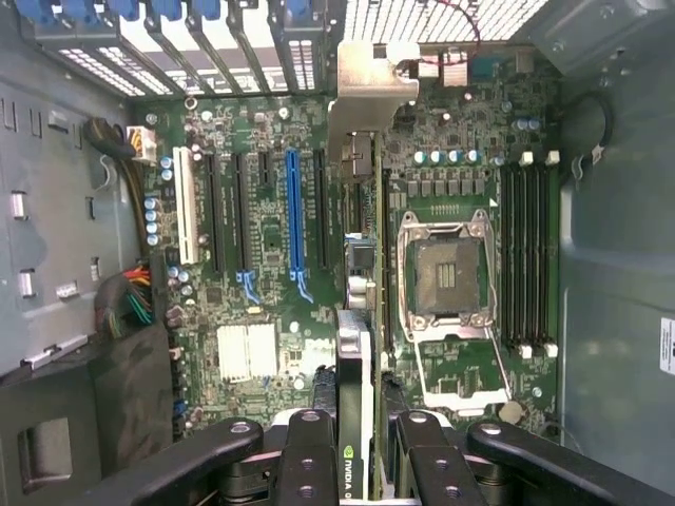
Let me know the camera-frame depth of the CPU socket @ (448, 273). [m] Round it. I'd say 0.33 m.
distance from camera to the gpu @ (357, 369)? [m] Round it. About 0.13 m.
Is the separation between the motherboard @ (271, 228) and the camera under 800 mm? Yes.
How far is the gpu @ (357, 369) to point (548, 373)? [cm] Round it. Roughly 27 cm in a straight line.
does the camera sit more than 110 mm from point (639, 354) Yes.
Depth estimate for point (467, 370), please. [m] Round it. Somewhere near 0.34 m.
